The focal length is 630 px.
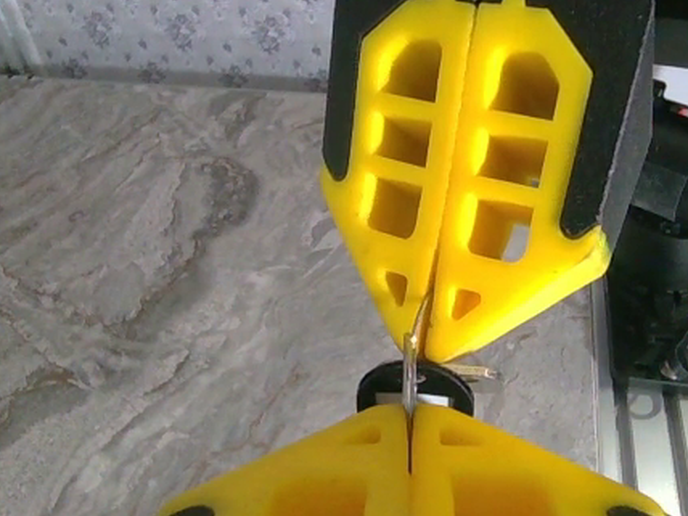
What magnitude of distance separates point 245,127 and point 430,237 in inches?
22.71

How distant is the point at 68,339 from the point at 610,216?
0.442 m

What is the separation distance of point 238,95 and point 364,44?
2.069 ft

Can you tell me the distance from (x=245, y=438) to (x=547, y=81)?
339 mm

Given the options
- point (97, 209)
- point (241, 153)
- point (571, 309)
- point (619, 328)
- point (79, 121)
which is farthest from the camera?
point (79, 121)

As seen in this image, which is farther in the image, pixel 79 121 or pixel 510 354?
pixel 79 121

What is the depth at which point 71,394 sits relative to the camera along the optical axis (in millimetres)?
432

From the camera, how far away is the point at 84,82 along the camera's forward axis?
0.768 meters

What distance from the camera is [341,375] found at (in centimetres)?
42.0

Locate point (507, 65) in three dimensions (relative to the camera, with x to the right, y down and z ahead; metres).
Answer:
(0.026, -0.031, 0.096)

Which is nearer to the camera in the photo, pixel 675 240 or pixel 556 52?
pixel 556 52

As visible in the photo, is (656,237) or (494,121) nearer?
(494,121)

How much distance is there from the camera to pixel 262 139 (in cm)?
63.7

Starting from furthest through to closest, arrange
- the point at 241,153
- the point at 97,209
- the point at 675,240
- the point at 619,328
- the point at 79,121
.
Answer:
the point at 79,121 → the point at 241,153 → the point at 97,209 → the point at 619,328 → the point at 675,240

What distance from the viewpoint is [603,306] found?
436 millimetres

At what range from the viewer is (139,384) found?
1.416 feet

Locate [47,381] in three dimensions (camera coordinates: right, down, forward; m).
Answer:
(-0.196, 0.081, 0.442)

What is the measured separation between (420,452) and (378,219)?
0.159 ft

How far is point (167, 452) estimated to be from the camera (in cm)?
39.3

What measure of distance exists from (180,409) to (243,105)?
0.380 m

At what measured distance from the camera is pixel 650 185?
0.353m

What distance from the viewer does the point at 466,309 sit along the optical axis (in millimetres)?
108

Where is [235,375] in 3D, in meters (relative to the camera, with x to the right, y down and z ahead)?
(-0.070, 0.076, 0.429)
